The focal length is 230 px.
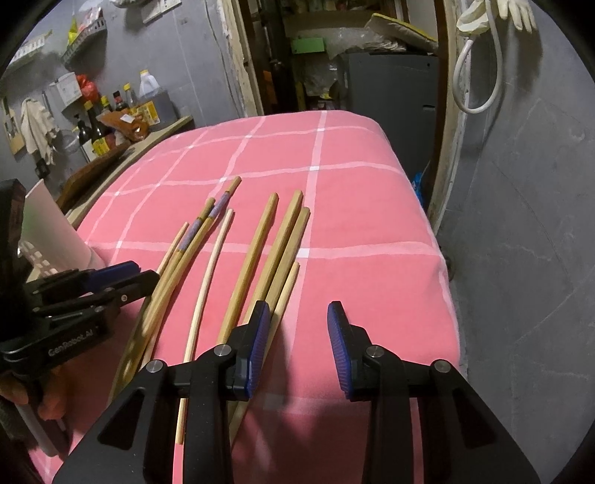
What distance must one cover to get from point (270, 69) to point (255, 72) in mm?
722

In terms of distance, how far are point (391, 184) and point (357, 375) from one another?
7.10 inches

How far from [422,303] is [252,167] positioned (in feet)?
0.738

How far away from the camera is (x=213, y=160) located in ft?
0.930

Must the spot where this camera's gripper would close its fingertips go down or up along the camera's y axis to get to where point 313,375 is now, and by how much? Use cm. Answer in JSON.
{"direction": "down", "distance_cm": 2.9}

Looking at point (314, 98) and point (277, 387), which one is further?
point (314, 98)

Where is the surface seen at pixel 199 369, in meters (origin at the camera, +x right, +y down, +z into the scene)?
(-0.033, 0.041, 0.065)

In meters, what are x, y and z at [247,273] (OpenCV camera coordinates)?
(-0.033, 0.017, 0.154)

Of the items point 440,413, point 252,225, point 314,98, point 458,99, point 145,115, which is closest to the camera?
point 440,413

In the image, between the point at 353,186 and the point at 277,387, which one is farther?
the point at 353,186

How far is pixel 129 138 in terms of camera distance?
64.1 cm

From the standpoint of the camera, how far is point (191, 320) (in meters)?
0.139

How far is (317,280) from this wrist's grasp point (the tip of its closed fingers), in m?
0.028

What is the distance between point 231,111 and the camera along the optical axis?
2.230 feet

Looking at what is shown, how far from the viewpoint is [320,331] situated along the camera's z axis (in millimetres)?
123

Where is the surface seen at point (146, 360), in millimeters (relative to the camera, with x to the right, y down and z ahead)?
(-102, 77, 119)

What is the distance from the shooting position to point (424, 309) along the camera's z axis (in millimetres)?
118

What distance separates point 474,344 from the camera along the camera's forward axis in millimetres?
608

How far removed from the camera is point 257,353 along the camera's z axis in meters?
0.084

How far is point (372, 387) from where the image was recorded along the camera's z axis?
0.202 ft

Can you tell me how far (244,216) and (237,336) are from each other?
13.1cm

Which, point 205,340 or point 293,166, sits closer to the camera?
point 205,340

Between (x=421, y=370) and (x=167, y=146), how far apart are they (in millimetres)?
512

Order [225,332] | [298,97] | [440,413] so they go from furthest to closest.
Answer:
[298,97], [225,332], [440,413]

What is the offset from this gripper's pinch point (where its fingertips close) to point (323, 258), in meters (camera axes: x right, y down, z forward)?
(0.019, -0.029, 0.030)

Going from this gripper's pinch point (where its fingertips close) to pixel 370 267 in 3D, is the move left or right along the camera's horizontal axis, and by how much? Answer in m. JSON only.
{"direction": "right", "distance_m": 0.049}

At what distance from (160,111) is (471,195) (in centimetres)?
120.3
